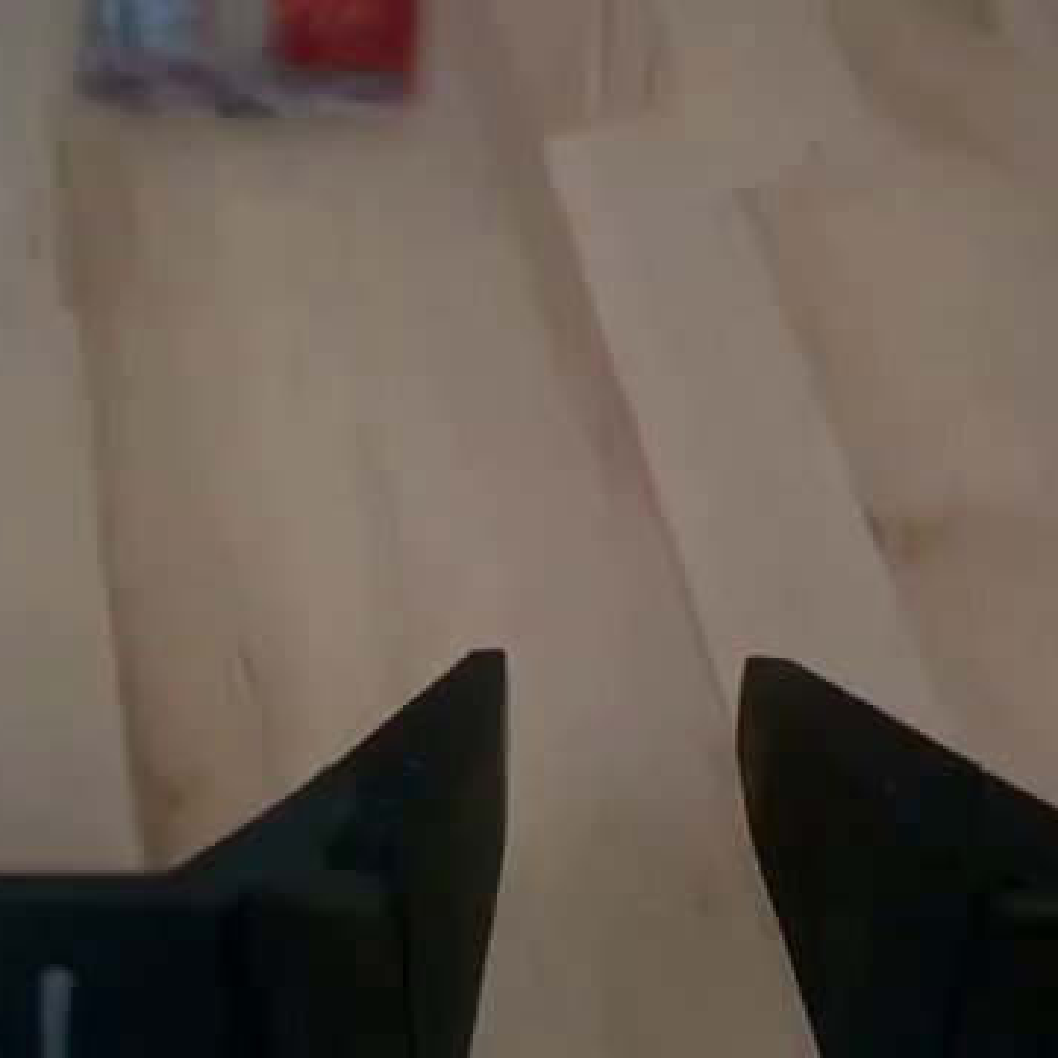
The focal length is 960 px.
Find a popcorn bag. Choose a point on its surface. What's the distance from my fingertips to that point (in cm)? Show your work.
Where the fingertips would meet: at (638, 706), depth ≈ 11.0 cm
Popcorn bag: at (239, 57), depth ≈ 29.4 cm
Ahead = object depth − fingertip depth = 29.4 − 11.0 = 18.4 cm
Right of the fingertips ≈ -10.7 cm
Down from the fingertips ≈ -16.9 cm
Distance = √(ahead² + right² + down²) = √(18.4² + (-10.7)² + (-16.9)²) = 27.2 cm
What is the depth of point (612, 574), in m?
0.232
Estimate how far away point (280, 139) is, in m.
0.282
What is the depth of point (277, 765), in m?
0.223
